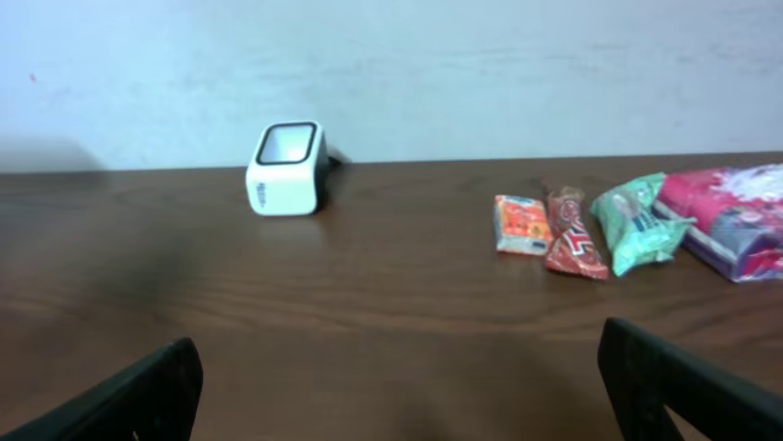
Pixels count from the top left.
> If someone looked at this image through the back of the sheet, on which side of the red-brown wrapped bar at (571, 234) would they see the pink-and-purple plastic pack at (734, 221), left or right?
left
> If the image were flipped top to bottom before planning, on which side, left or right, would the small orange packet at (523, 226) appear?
right
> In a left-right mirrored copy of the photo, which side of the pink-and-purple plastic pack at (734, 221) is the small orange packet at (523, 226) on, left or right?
right
